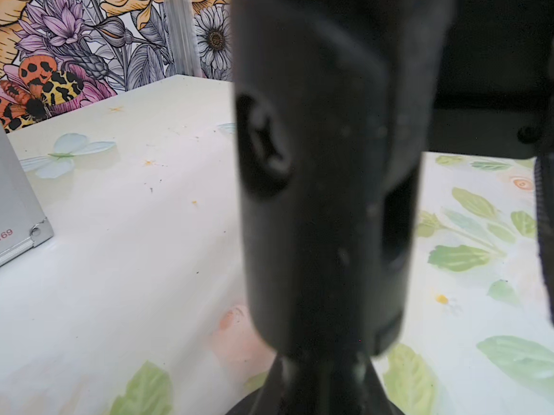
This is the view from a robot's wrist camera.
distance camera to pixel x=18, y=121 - 51.7 cm
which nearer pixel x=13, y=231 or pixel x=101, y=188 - pixel x=13, y=231
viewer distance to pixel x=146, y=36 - 66.4 cm
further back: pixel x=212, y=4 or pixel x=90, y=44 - pixel x=212, y=4
